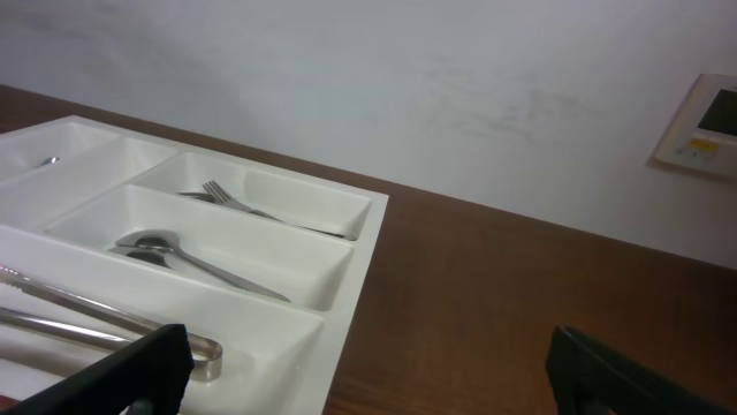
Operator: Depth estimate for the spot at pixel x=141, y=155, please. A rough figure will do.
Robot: 0.48 m.
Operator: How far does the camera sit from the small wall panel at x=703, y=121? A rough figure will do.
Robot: 0.50 m.
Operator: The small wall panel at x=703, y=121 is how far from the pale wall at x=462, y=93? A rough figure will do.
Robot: 0.32 m.
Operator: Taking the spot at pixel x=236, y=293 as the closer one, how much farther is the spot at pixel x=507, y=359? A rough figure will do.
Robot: 0.06 m.
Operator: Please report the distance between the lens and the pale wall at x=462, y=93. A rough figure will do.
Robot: 0.56 m.
